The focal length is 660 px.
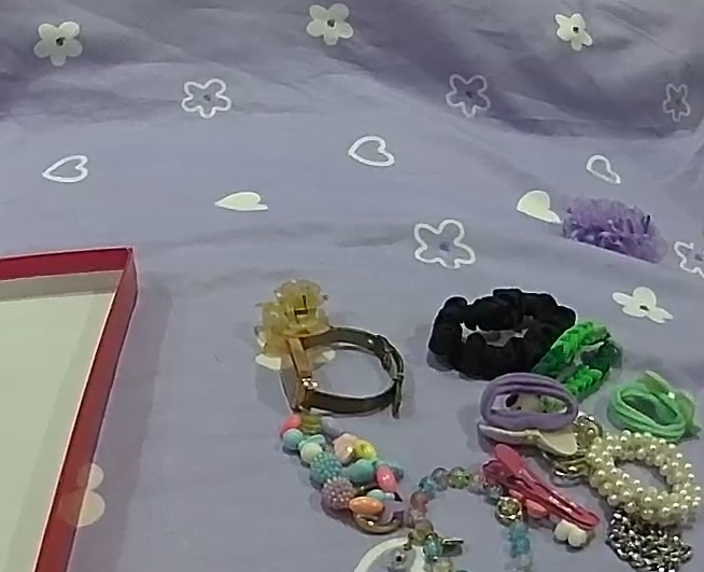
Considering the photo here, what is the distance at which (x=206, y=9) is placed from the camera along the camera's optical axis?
56.7cm

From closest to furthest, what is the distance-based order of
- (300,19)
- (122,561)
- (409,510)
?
1. (122,561)
2. (409,510)
3. (300,19)

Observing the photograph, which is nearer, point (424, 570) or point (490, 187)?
point (424, 570)

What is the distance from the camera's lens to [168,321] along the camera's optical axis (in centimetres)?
36.1

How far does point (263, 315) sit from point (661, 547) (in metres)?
0.232

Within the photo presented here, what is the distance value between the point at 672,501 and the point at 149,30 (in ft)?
1.758

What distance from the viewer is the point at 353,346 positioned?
35.6cm

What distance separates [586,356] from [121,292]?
25.7cm

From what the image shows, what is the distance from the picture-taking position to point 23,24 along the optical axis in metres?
0.499

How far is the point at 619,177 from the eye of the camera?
623mm

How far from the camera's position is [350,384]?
1.086ft

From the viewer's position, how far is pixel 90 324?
356mm

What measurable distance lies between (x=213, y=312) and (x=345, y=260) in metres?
0.095

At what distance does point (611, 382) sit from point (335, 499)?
0.186m

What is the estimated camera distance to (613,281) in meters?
0.445

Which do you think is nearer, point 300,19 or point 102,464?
point 102,464

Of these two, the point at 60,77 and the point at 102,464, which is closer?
the point at 102,464

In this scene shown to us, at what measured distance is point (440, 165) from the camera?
55.6cm

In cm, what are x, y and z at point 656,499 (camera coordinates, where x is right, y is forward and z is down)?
(13.9, 26.4, 8.6)

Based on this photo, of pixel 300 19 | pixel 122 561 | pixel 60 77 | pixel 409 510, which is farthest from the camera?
pixel 300 19

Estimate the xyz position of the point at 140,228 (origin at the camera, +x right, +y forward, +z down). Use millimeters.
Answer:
(-139, 431, -41)

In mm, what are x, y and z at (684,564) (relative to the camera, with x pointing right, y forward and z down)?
(152, 248, 111)

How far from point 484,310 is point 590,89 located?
0.385 metres
